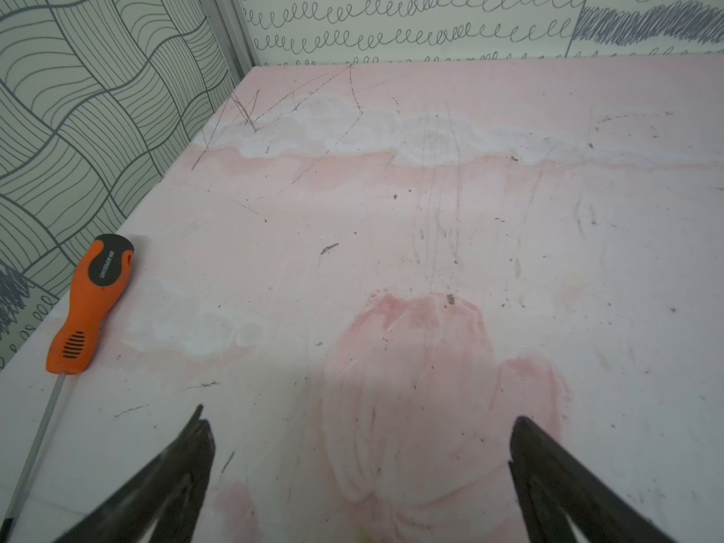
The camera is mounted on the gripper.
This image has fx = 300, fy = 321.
Prompt: Along the gripper's forward direction, how far do the fingertips have left to the orange-handled screwdriver at pixel (101, 276)?
(1) 2.6 cm
(2) 5.2 cm
(3) 10.2 cm
Response: (3) 10.2 cm

Prompt: In the left-right direction, how far is the orange-handled screwdriver at pixel (101, 276) from the fingers?
(1) 16.0 cm right
(2) 16.0 cm left
Response: (2) 16.0 cm left

